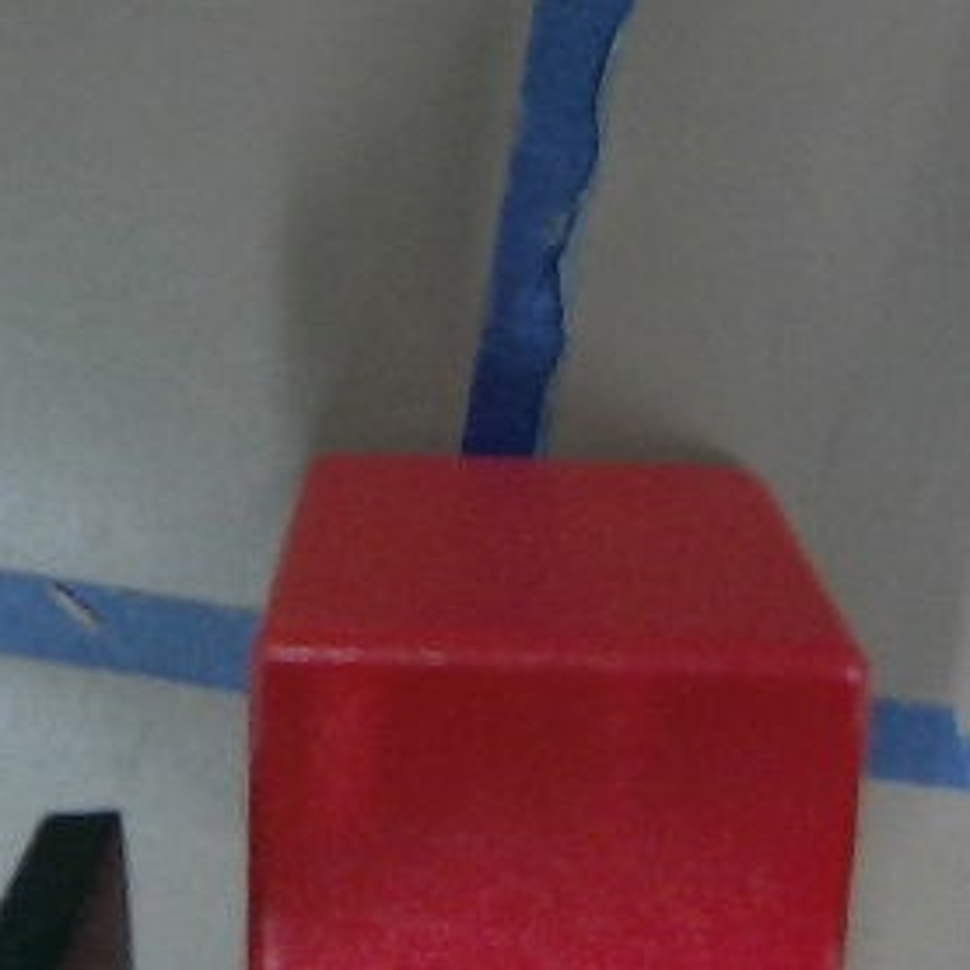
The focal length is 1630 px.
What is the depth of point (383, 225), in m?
0.172
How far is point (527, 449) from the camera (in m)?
0.177
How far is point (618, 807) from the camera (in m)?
0.129
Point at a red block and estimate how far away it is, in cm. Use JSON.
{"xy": [555, 765], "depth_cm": 12.8}
